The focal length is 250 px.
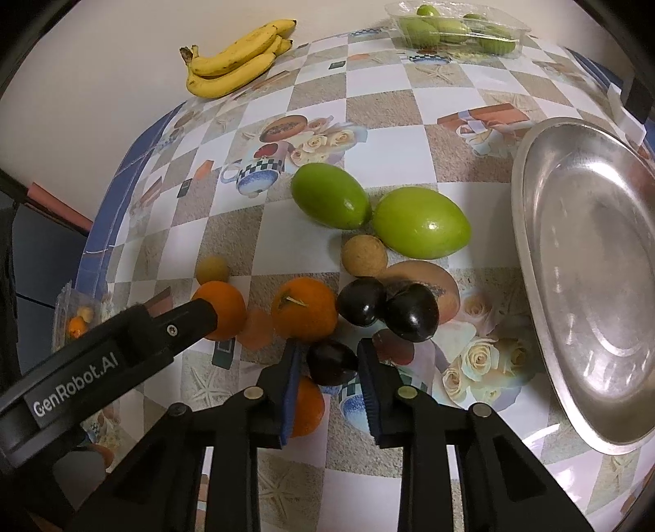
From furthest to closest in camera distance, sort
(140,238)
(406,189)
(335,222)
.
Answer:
(140,238) → (335,222) → (406,189)

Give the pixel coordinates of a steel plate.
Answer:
(581, 245)

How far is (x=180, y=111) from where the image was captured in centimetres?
38.0

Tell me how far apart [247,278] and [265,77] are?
0.337 meters

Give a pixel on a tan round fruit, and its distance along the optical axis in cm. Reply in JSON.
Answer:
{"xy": [364, 256], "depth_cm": 12.8}

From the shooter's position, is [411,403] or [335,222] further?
[335,222]

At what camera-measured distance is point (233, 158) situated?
228 mm

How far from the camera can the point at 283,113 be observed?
226mm

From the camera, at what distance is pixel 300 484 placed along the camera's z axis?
0.121 meters

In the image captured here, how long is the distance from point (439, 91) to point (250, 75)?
29.4cm

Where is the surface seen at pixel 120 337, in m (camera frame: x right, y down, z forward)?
(-0.057, 0.016, 0.051)

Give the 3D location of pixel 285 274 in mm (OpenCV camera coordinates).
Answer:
(-27, -5, 168)

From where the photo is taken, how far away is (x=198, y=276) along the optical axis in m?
0.170

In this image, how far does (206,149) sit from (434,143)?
26.1 cm

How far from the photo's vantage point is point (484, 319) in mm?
117

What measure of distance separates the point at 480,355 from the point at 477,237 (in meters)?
0.069

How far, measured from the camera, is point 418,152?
0.158m

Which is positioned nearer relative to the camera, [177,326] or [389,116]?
[177,326]

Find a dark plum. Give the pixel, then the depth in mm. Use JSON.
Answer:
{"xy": [332, 362], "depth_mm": 119}

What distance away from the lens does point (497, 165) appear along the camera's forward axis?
5.30 inches
